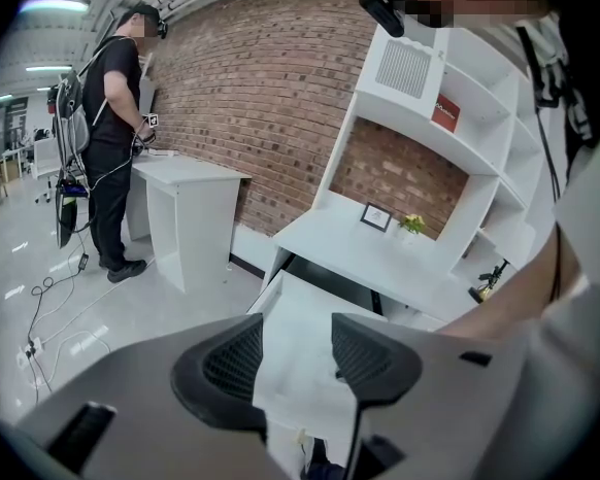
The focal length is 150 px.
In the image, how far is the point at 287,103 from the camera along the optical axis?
772mm

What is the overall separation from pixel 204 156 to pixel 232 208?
574mm

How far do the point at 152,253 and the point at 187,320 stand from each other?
72.9cm

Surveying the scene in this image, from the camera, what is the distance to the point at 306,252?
0.335m

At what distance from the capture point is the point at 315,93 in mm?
706

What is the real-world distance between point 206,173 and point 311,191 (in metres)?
0.628

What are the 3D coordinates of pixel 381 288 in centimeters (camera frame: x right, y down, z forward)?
(17.4, 10.5, 30.3)

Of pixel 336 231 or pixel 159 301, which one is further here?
pixel 159 301

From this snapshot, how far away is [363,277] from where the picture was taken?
12.43 inches

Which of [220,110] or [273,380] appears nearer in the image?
[273,380]

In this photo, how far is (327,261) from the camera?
1.082 feet

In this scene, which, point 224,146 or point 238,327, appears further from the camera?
point 224,146

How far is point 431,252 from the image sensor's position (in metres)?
0.756

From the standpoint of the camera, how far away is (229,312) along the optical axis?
0.929 meters

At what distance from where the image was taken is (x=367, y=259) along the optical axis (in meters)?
0.411

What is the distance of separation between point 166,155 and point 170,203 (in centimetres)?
49.3

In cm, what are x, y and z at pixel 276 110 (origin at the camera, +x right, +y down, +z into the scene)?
(-14.4, -81.4, 80.5)

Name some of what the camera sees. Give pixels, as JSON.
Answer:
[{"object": "red box", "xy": [444, 114]}]
